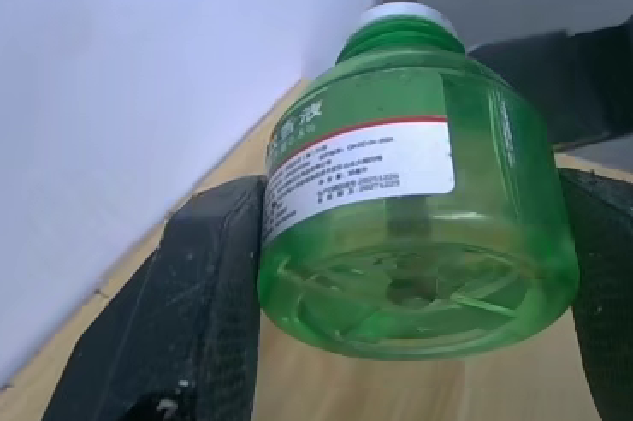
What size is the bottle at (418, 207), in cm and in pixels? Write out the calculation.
Actual size ≈ 5.4 cm
Edge pixels: (418, 4), (418, 358)
Size in the image = 358 - 4 = 354 px
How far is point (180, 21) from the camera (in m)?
0.365
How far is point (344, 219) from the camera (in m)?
0.077
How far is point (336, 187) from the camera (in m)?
0.079
